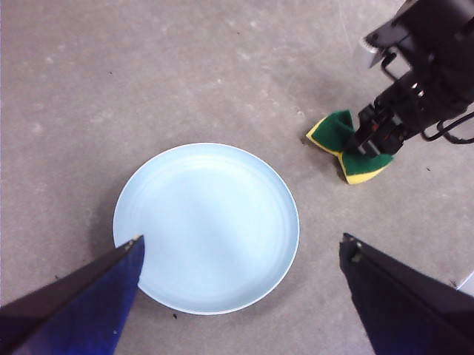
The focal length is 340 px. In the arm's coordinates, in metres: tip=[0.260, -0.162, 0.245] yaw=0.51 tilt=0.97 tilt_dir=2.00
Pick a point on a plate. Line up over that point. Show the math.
Plate: pixel (207, 225)
Where the gripper would land: (213, 344)
Error right in the picture ~ -0.014 m
Error up in the picture ~ 0.122 m
Picture right, in the arm's axes = (cos(yaw), sin(yaw)) = (cos(0.51), sin(0.51)) = (0.873, 0.488)
Picture up, in the arm's axes = (-sin(yaw), cos(yaw)) = (-0.488, 0.873)
Move = error right * picture right + error up * picture up = -0.014 * (0.873, 0.488) + 0.122 * (-0.488, 0.873) = (-0.072, 0.100) m
New position = tip + move = (0.260, -0.162) + (-0.072, 0.100) = (0.188, -0.062) m
Length of the move = sqrt((-0.072)**2 + 0.100**2) = 0.123 m
Lined up to begin with (within 0.02 m)? 0.123 >= 0.02, so no
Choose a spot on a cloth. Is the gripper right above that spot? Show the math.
Cloth: pixel (335, 133)
Where the gripper would land: (213, 344)
Error right in the picture ~ 0.152 m
Error up in the picture ~ 0.255 m
Picture right, in the arm's axes = (cos(yaw), sin(yaw)) = (cos(0.51), sin(0.51)) = (0.873, 0.488)
Picture up, in the arm's axes = (-sin(yaw), cos(yaw)) = (-0.488, 0.873)
Move = error right * picture right + error up * picture up = 0.152 * (0.873, 0.488) + 0.255 * (-0.488, 0.873) = (0.008, 0.297) m
New position = tip + move = (0.260, -0.162) + (0.008, 0.297) = (0.268, 0.135) m
Length of the move = sqrt(0.008**2 + 0.297**2) = 0.297 m
Lined up (within 0.02 m)? 0.297 >= 0.02, so no
